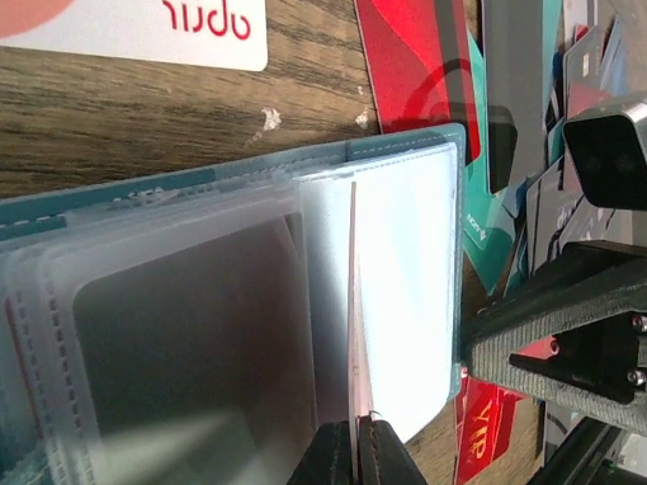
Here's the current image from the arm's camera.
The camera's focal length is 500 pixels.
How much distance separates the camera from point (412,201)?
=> 5.5 inches.
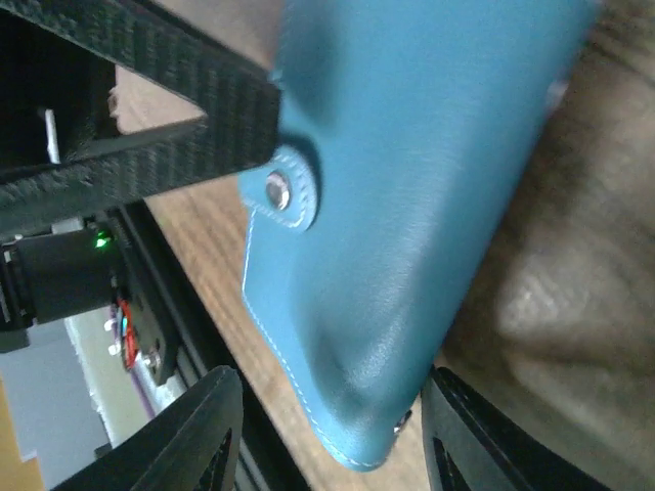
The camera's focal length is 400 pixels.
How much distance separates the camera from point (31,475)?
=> 103.4 inches.
